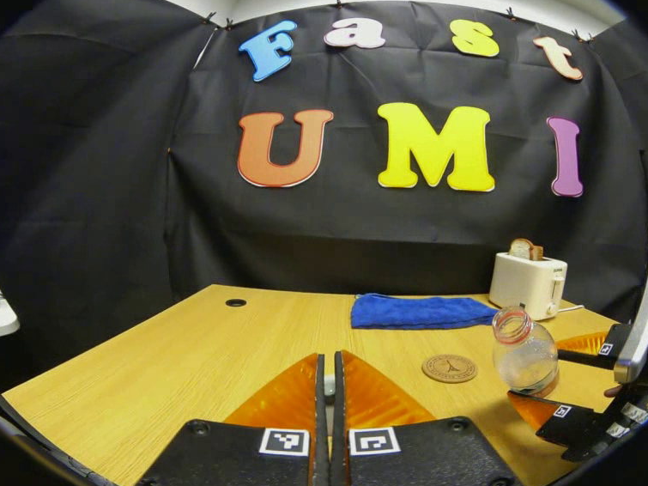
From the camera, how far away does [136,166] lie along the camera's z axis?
611 mm

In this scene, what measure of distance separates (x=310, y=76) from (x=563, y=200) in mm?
877

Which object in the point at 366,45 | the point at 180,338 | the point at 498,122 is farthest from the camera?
the point at 366,45

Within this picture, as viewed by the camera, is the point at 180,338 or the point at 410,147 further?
the point at 410,147

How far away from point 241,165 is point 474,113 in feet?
2.236

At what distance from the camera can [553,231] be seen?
0.568 metres

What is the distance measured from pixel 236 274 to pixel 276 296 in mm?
175

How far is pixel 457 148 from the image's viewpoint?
0.608 m

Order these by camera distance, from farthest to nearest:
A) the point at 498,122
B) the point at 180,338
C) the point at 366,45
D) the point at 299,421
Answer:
the point at 366,45 > the point at 498,122 > the point at 180,338 > the point at 299,421

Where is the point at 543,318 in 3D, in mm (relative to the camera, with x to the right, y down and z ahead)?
(487, 193, 434)

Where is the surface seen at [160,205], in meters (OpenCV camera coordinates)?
(-0.497, -0.126, 0.707)

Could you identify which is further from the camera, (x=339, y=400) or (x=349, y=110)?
(x=349, y=110)

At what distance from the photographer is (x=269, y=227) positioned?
2.289 feet

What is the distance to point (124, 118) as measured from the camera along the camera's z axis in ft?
1.759

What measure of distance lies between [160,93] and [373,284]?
3.107 ft

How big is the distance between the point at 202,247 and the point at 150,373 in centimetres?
54.4

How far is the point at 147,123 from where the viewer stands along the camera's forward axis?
24.34 inches

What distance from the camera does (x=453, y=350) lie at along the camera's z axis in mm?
378

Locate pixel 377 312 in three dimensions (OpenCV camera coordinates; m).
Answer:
(0.106, 0.160, 0.520)

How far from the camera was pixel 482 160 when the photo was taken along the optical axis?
597 mm

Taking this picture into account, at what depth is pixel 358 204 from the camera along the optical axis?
0.665 m

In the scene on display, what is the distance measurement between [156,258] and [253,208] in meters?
0.346
